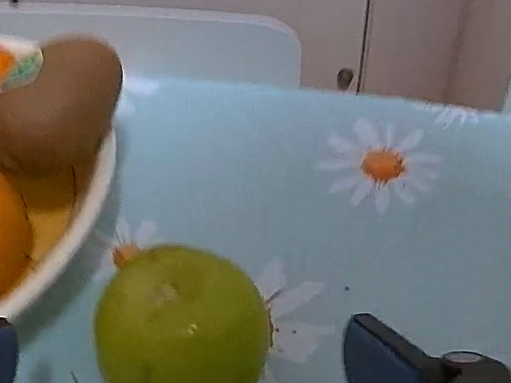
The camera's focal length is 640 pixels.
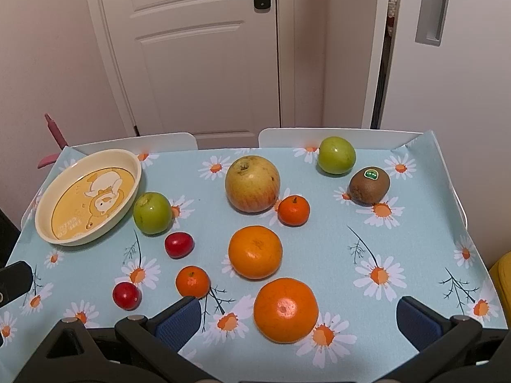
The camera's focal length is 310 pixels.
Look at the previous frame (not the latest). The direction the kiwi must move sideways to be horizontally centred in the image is right.
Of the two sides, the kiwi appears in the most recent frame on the right.
